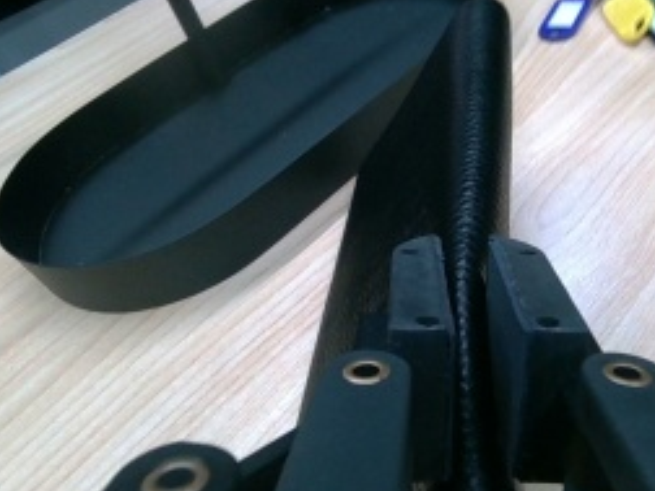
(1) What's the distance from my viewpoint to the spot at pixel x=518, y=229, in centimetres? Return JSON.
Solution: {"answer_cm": 21.7}
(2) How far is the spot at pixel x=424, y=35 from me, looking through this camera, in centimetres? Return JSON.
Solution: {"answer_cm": 34.2}
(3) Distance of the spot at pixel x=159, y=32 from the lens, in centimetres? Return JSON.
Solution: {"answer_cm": 47.0}
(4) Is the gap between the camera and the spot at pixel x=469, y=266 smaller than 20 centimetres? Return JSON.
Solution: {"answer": true}
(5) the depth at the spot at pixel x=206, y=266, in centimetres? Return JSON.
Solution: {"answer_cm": 24.1}
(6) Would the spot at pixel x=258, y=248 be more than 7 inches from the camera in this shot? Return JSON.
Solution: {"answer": true}
